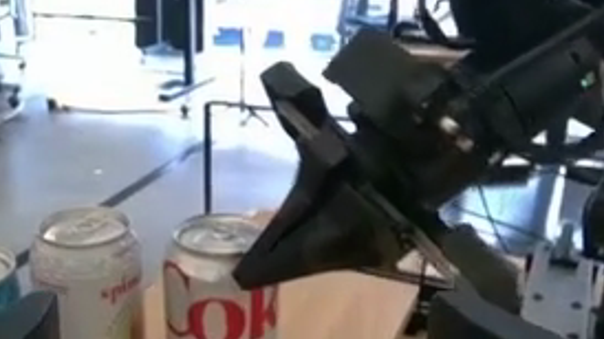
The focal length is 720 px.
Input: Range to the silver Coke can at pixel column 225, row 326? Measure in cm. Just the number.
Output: 37.2
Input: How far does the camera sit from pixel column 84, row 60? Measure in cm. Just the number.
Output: 492.2
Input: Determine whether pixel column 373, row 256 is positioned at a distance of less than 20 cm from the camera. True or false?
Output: False.
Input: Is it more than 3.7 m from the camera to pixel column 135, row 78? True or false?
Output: True.
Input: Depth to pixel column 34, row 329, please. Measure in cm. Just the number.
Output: 8.6
